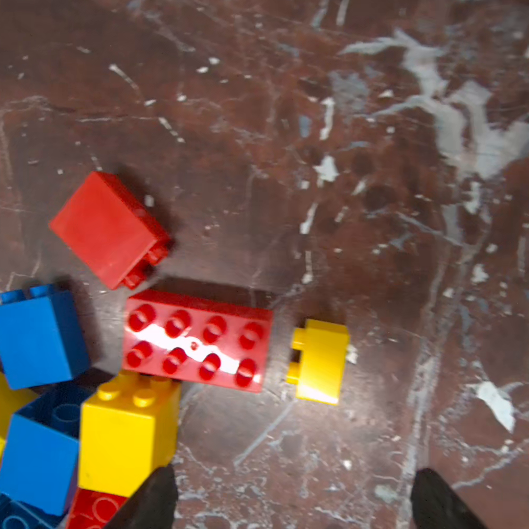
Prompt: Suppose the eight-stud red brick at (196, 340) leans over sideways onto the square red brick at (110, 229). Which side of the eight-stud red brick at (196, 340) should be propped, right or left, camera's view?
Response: left

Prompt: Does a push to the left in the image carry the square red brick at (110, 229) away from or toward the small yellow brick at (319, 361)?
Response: away from

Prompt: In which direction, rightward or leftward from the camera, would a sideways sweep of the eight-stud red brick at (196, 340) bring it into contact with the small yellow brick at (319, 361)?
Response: rightward

